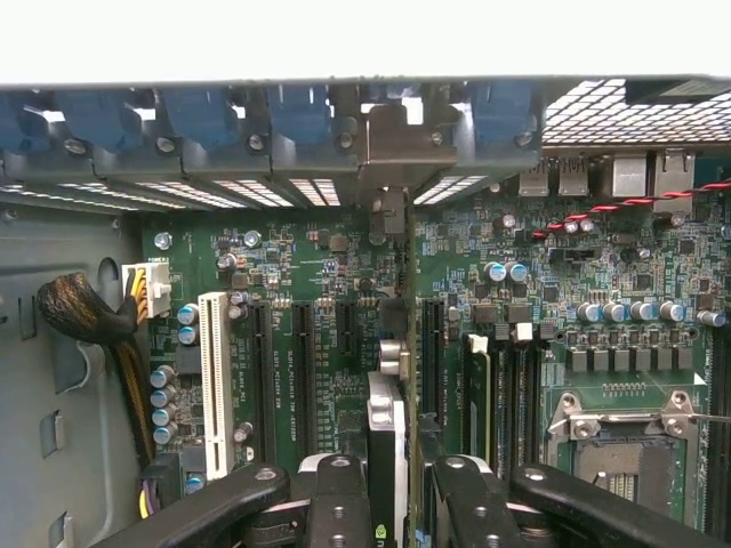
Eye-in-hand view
- Report the depth value at the processor socket at [623, 451].
- approx. 0.220 m
- Which is more close to camera, the spot at [101, 30] or the spot at [179, 378]?
- the spot at [101, 30]
- Between the spot at [38, 238] and the spot at [725, 151], what's closest to the camera?
- the spot at [38, 238]
- If I'm looking through this camera, how far away is the spot at [454, 420]?
- approx. 0.218 m
- what's the real distance the processor socket at [623, 451] to the spot at [725, 151]
- approx. 0.145 m
- Would you say the spot at [271, 335] lies more than 0.1 m from where the camera is?
- yes
- How long would a straight line from the spot at [38, 238] to the spot at [179, 378] be?
- approx. 0.091 m
- what's the real distance the spot at [271, 335] to the spot at [101, 30]
- approx. 0.165 m
